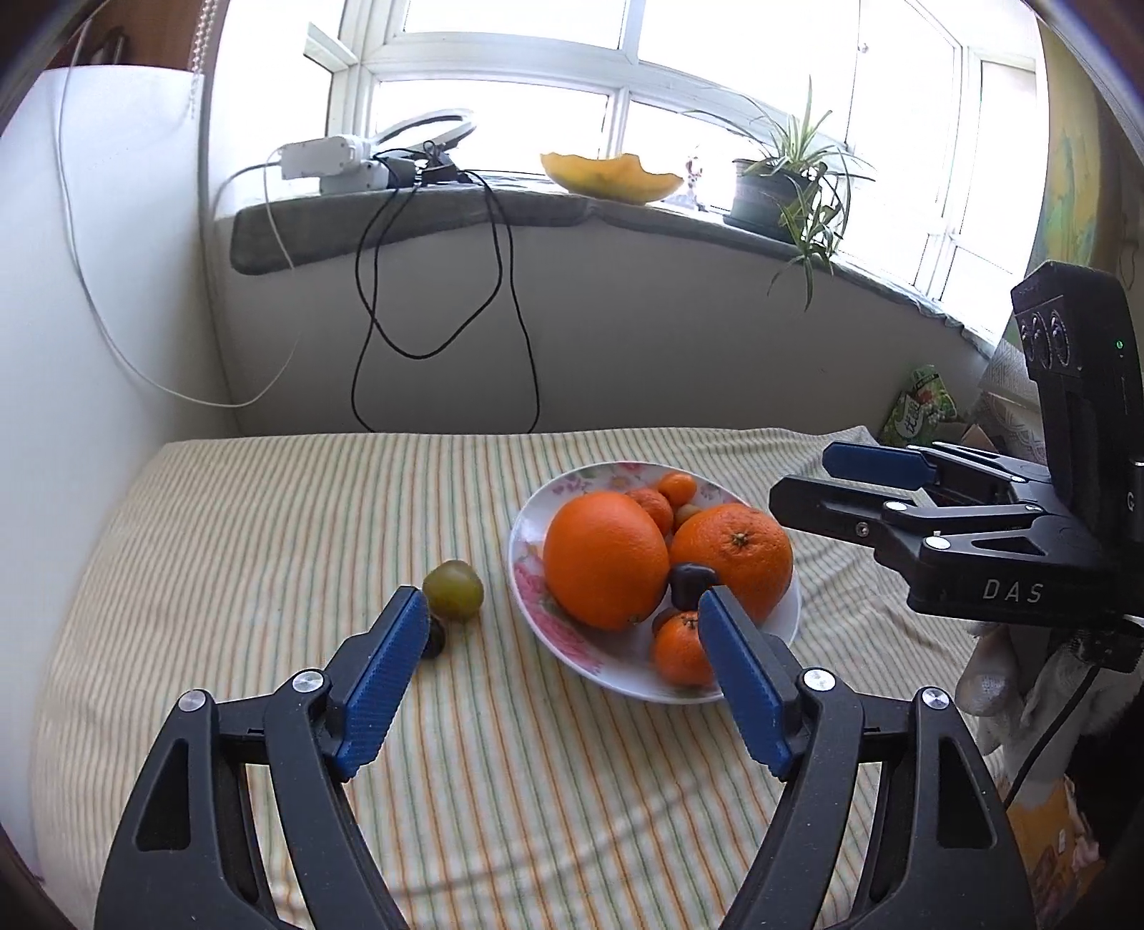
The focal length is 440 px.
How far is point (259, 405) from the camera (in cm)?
47.4
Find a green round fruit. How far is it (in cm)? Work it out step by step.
Pixel: (455, 592)
Opposite edges: (443, 563), (464, 620)
Size in pixels = √((464 − 443)² + (620 − 563)²) = 61 px
Real size ≈ 3.3 cm
Distance from the camera = focal length × real size ÷ size in pixels = 440 × 3.3 ÷ 61 = 23.8 cm
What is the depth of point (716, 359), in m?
0.59
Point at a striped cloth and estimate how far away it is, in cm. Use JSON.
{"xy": [522, 795], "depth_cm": 15.8}
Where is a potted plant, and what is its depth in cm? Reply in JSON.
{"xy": [792, 195], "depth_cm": 41.7}
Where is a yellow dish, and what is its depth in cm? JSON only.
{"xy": [621, 179], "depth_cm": 41.1}
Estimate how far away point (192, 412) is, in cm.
36.8
